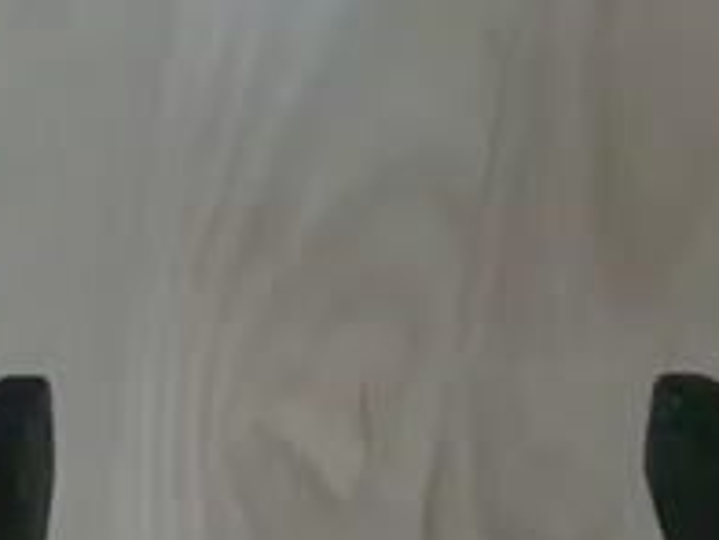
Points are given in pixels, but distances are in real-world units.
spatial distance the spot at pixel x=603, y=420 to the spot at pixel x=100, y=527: 8 centimetres
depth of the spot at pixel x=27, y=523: 10 centimetres
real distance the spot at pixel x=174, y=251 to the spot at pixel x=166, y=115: 2 centimetres
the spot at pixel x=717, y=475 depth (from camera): 10 centimetres
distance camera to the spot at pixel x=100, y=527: 18 centimetres
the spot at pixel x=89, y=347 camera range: 18 centimetres
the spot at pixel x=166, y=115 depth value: 17 centimetres
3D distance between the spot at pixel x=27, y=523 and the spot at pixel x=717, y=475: 5 centimetres
